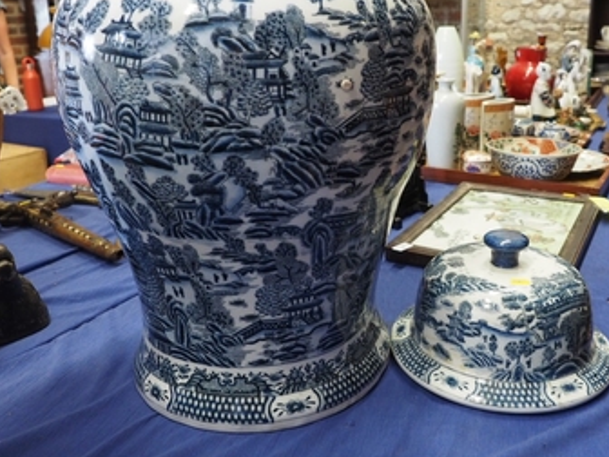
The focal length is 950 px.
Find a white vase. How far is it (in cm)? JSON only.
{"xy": [249, 138], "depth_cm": 110.4}
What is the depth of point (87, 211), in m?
1.855
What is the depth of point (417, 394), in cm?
128.4
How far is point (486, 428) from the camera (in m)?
1.225
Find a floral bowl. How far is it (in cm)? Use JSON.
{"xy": [535, 158], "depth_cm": 199.7}
